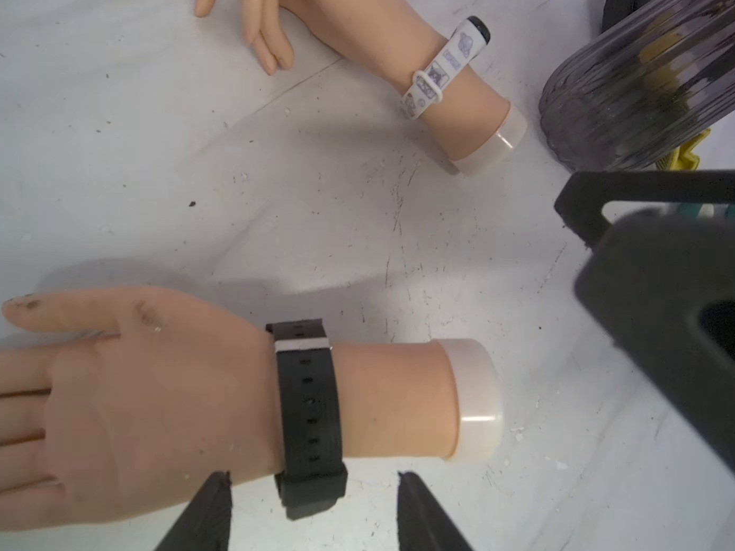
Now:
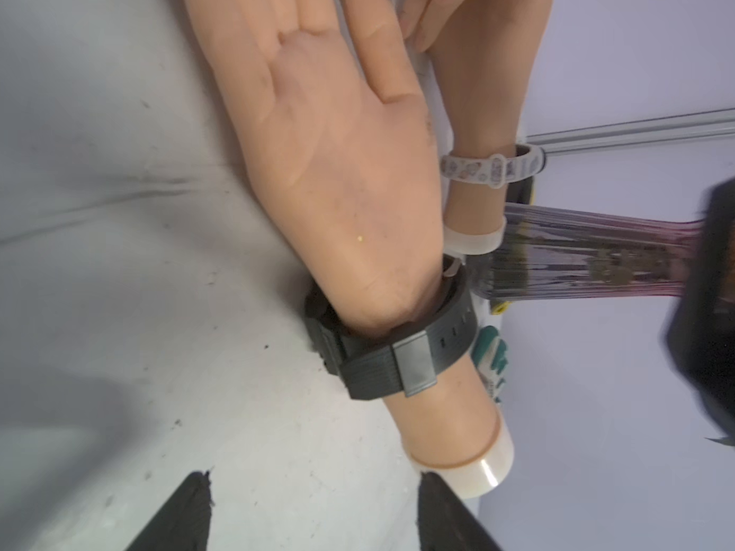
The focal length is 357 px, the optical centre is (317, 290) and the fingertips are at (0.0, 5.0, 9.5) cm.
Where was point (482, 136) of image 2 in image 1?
[392, 70]
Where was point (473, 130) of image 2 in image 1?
[381, 72]
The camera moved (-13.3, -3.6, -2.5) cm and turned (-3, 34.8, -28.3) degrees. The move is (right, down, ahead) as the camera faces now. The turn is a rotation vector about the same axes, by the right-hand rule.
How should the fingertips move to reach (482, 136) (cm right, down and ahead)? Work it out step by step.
Match in image 1: (392, 70)
Lens distortion: small
Corrected for the turn = (392, 70) rotated by (3, -34.8, 28.3) degrees = (280, 60)
Shift in x = 280 - 482 = -202 px
Pixels from centre = 280 - 317 = -37 px
Depth = (focal length × move right - pixels from centre × move ahead) / shift = (357 × (-13.3) - (-37) × (-2.5)) / (-202) = (-4748.1 - 92.5) / (-202) = -4840.6 / (-202) = 24.0 cm
Right of the camera ≈ 11.1 cm
Down from the camera ≈ -9.7 cm
Offset = (right, down, depth) - fingertips = (11.1, -9.7, 24.0) - (0.0, 5.0, 9.5) = (11.1, -14.7, 14.5) cm
Would closing now pinch that exact spot? no
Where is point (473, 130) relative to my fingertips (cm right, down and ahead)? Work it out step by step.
Match in image 1: (381, 72)
Lens distortion: small
Corrected for the turn = (381, 72) rotated by (3, -34.8, 28.3) degrees = (271, 53)
Shift in x = 271 - 473 = -202 px
Pixels from centre = 271 - 317 = -46 px
Depth = (focal length × move right - pixels from centre × move ahead) / shift = (357 × (-13.3) - (-46) × (-2.5)) / (-202) = (-4748.1 - 115) / (-202) = -4863.1 / (-202) = 24.1 cm
Right of the camera ≈ 10.5 cm
Down from the camera ≈ -10.2 cm
Offset = (right, down, depth) - fingertips = (10.5, -10.2, 24.1) - (0.0, 5.0, 9.5) = (10.5, -15.2, 14.6) cm
Would closing now pinch that exact spot? no
